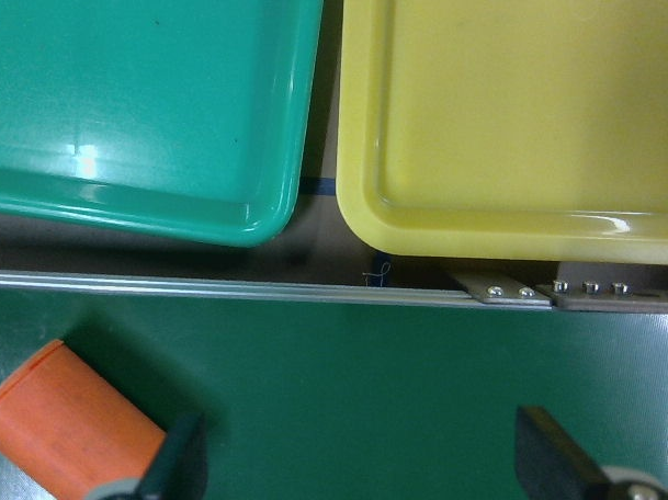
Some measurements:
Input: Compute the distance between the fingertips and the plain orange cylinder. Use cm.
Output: 13.6 centimetres
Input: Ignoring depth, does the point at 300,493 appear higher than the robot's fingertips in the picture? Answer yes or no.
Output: no
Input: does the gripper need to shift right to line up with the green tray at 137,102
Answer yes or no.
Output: no
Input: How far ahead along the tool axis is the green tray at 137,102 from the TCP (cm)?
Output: 13.3 centimetres
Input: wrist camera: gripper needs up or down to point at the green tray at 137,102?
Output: up
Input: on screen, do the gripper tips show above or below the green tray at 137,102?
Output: below
